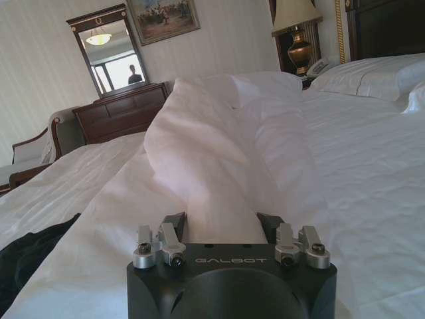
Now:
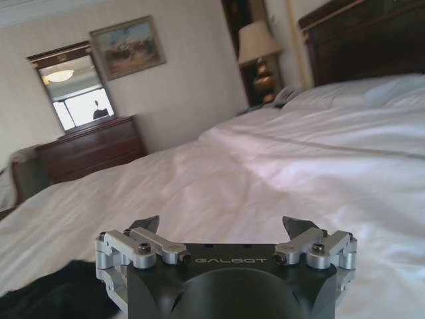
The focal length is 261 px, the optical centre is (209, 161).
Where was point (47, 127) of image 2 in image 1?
[85, 90]
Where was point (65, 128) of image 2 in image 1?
[102, 92]
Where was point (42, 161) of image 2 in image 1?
[79, 122]
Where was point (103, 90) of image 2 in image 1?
[136, 55]
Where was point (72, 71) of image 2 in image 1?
[109, 35]
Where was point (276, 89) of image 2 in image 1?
[310, 61]
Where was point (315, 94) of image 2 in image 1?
[348, 69]
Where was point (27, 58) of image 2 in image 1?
[67, 22]
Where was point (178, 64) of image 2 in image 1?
[213, 30]
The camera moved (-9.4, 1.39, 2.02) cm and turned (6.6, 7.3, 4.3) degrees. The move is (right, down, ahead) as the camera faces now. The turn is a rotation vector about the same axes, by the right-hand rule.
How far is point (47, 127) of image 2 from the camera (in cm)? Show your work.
Same point in image 1: (85, 90)
Lens distortion: small
Without the rotation = (85, 90) rotated by (-6.6, -7.3, -4.3) degrees = (41, 129)
Disparity in x = 41 - 47 = -6 px, too small to triangulate
Depth by eye ≈ 325.7 cm
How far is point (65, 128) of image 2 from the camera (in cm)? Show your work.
Same point in image 1: (102, 92)
Lens distortion: small
Without the rotation = (102, 92) rotated by (-6.6, -7.3, -4.3) degrees = (60, 130)
Disparity in x = 60 - 65 = -5 px, too small to triangulate
Depth by eye ≈ 326.4 cm
